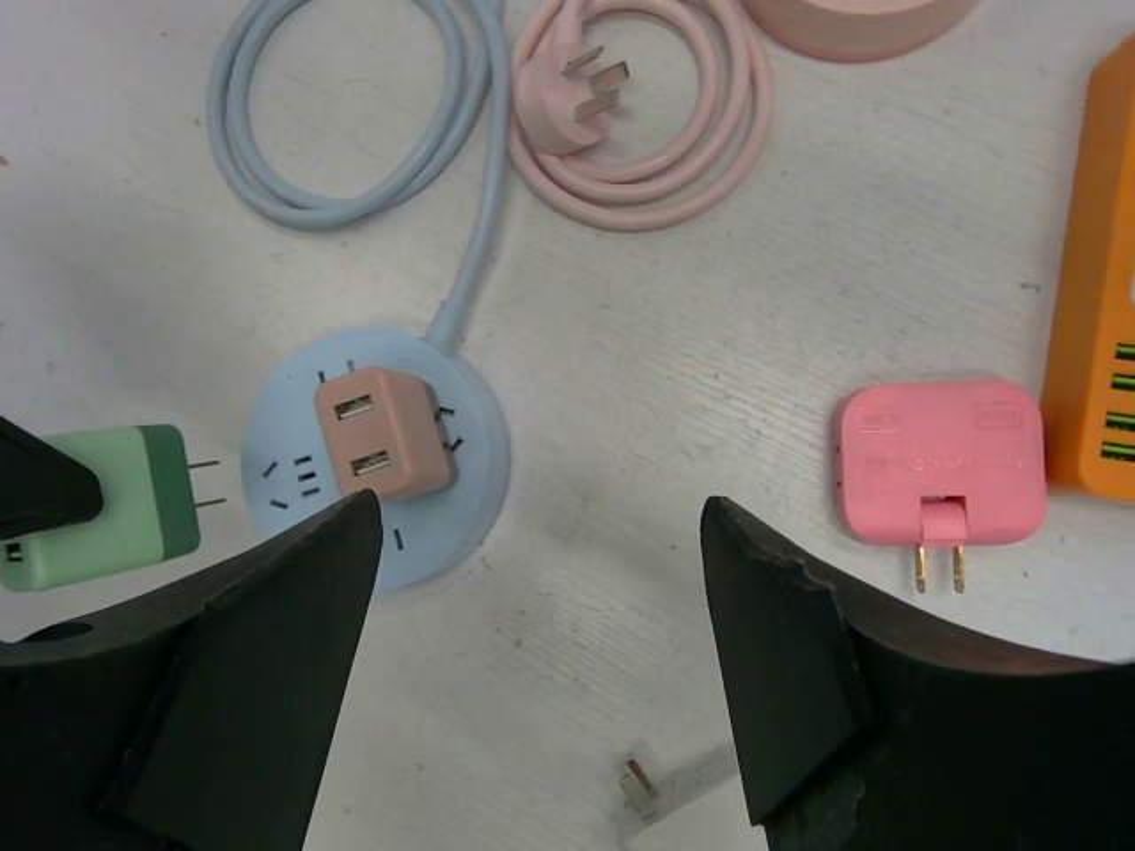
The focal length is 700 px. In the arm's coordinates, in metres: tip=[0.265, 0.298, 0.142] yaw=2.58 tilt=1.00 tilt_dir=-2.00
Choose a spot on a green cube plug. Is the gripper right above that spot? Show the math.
Green cube plug: at (144, 527)
Going straight down, the gripper lands at: (614, 508)
Gap right in the picture: about -0.123 m
Gap up in the picture: about -0.006 m
Picture right, in the arm's axes = (cos(yaw), sin(yaw)) = (cos(2.58), sin(2.58)) = (-0.846, 0.533)
Picture up, in the arm's axes = (-sin(yaw), cos(yaw)) = (-0.533, -0.846)
Move = gap right * picture right + gap up * picture up = -0.123 * (-0.846, 0.533) + (-0.006) * (-0.533, -0.846) = (0.107, -0.060) m
Target = tip + move = (0.265, 0.298) + (0.107, -0.060) = (0.372, 0.238) m
Length of the move = sqrt(0.107^2 + (-0.060)^2) = 0.123 m
Lined up (within 0.02 m)? 0.123 >= 0.02, so no
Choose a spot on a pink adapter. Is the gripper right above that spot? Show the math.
Pink adapter: at (940, 460)
Going straight down, the gripper lands at: (614, 508)
Gap right in the picture: about 0.114 m
Gap up in the picture: about 0.018 m
Picture right, in the arm's axes = (cos(yaw), sin(yaw)) = (cos(2.58), sin(2.58)) = (-0.846, 0.533)
Picture up, in the arm's axes = (-sin(yaw), cos(yaw)) = (-0.533, -0.846)
Move = gap right * picture right + gap up * picture up = 0.114 * (-0.846, 0.533) + 0.018 * (-0.533, -0.846) = (-0.106, 0.046) m
Target = tip + move = (0.265, 0.298) + (-0.106, 0.046) = (0.159, 0.344) m
Length of the move = sqrt((-0.106)^2 + 0.046^2) = 0.116 m
Lined up (within 0.02 m)? 0.116 >= 0.02, so no
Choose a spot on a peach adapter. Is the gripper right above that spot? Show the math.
Peach adapter: at (841, 31)
Going straight down, the gripper lands at: (614, 508)
Gap right in the picture: about 0.084 m
Gap up in the picture: about 0.170 m
Picture right, in the arm's axes = (cos(yaw), sin(yaw)) = (cos(2.58), sin(2.58)) = (-0.846, 0.533)
Picture up, in the arm's axes = (-sin(yaw), cos(yaw)) = (-0.533, -0.846)
Move = gap right * picture right + gap up * picture up = 0.084 * (-0.846, 0.533) + 0.170 * (-0.533, -0.846) = (-0.162, -0.099) m
Target = tip + move = (0.265, 0.298) + (-0.162, -0.099) = (0.103, 0.199) m
Length of the move = sqrt((-0.162)^2 + (-0.099)^2) = 0.190 m
Lined up (within 0.02 m)? 0.190 >= 0.02, so no
